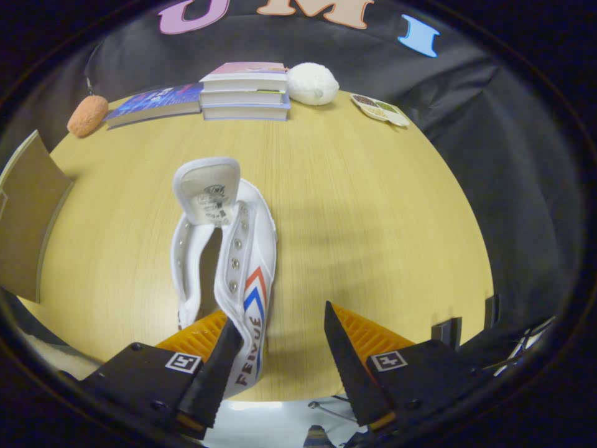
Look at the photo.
extra depth of the bench near (x=372, y=218) over the surface at (x=191, y=213) ... 12.4 centimetres
the surface at (x=420, y=330) range from camera ... 19.7 centimetres
depth reading for the surface at (x=336, y=84) ... 35.7 centimetres
the surface at (x=195, y=332) depth from viewpoint ... 9.3 centimetres
the surface at (x=168, y=125) ↔ the bench near (x=372, y=218) distance ... 42.9 centimetres
the surface at (x=179, y=359) distance from viewpoint ... 5.8 centimetres
the surface at (x=325, y=369) depth value ... 16.2 centimetres
the surface at (x=168, y=125) depth estimate ... 30.7 centimetres
